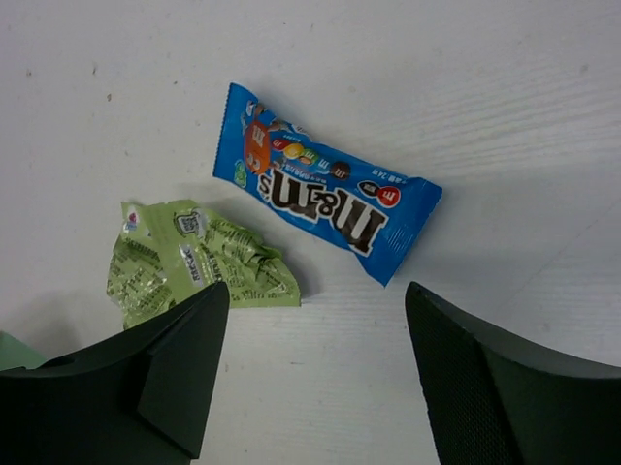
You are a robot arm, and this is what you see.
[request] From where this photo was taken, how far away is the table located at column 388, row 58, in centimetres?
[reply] 20.8 centimetres
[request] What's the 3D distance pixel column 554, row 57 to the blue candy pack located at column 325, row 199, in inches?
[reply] 5.1 inches
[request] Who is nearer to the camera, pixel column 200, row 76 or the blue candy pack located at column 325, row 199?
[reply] the blue candy pack located at column 325, row 199
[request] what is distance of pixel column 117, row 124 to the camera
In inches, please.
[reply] 12.0 inches
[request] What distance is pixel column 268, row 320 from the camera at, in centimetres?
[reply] 26.6 centimetres
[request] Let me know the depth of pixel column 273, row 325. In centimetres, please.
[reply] 26.5 centimetres
